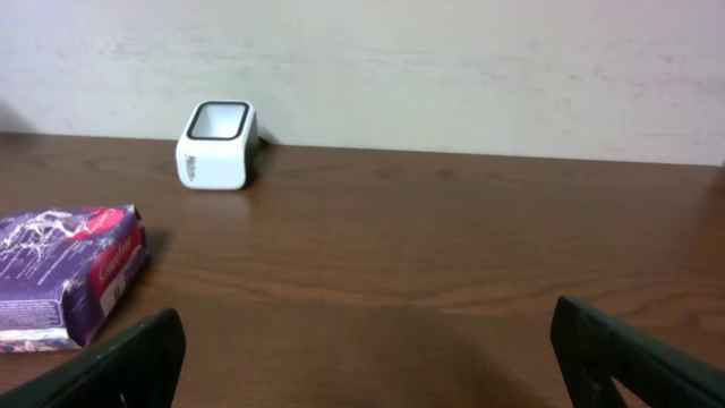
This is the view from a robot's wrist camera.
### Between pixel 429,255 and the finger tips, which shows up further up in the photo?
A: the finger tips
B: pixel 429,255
B

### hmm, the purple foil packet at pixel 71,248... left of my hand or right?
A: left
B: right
A

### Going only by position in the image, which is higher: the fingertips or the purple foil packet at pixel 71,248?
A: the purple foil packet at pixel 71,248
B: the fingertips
A

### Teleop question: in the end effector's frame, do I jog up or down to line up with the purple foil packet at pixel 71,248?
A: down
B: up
A

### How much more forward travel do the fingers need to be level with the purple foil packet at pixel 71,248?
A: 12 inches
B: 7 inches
B

